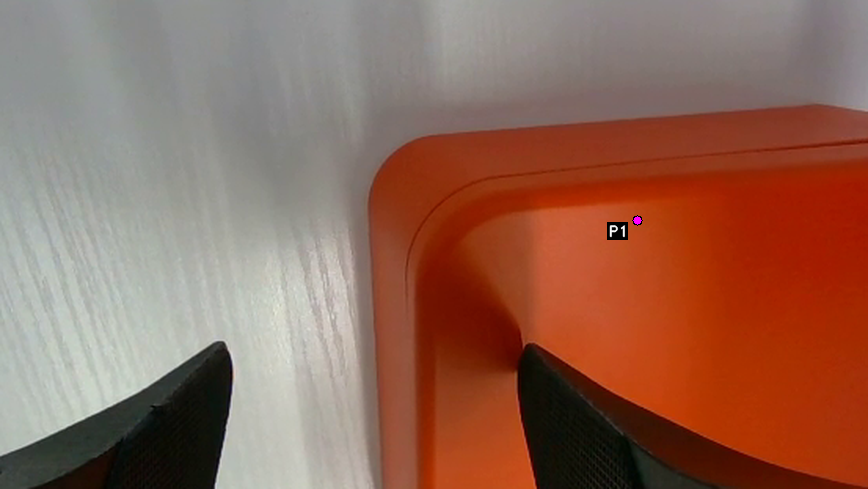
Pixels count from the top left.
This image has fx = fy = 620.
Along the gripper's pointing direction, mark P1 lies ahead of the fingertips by 2 cm.
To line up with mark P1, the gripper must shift right.
